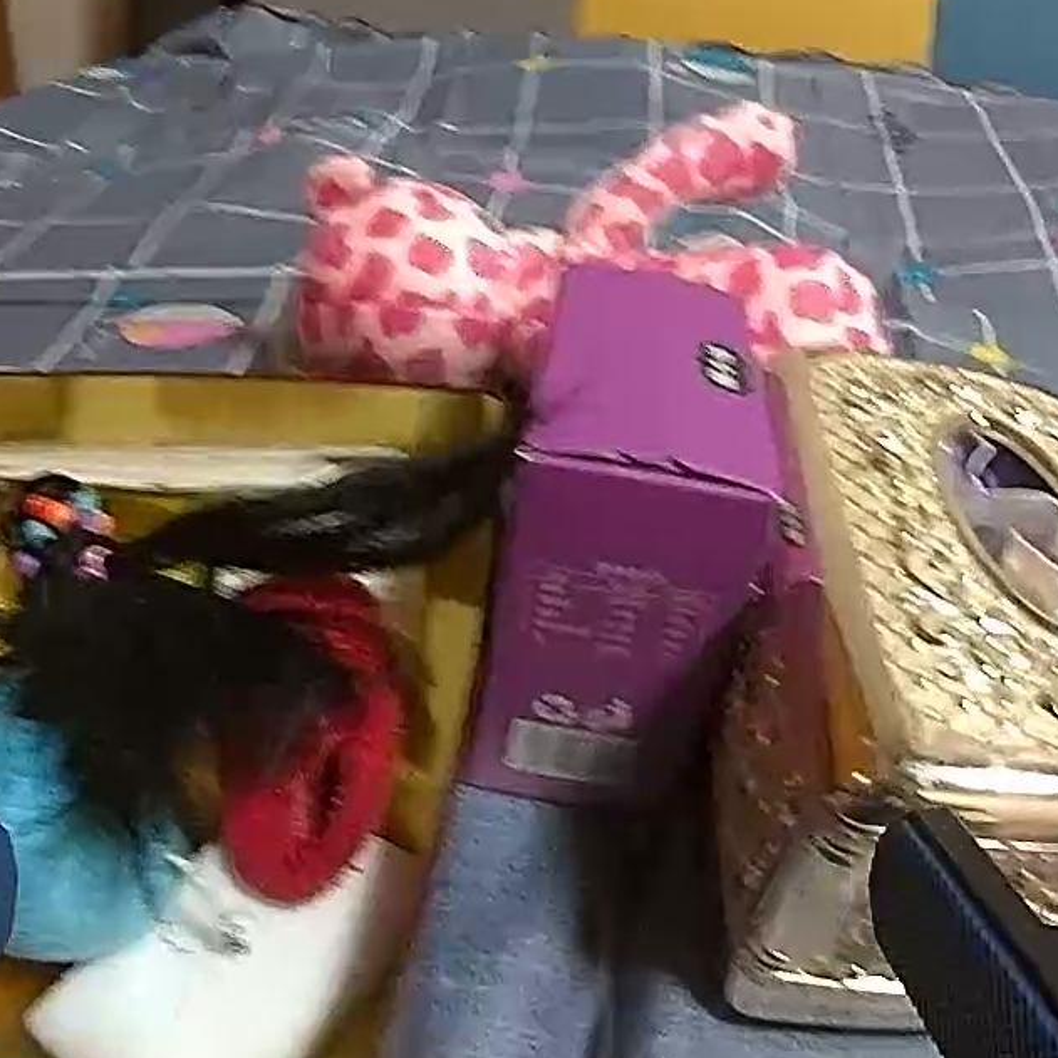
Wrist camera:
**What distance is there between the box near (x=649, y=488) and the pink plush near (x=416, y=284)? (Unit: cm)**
Around 18.3 cm.

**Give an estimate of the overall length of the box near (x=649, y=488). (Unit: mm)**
Around 149 mm long.

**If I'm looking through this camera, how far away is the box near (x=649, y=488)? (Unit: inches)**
Approximately 8.6 in.

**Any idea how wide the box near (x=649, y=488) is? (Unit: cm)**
Roughly 5.9 cm.

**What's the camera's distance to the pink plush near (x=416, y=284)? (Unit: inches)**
Somewhere near 14.8 in.

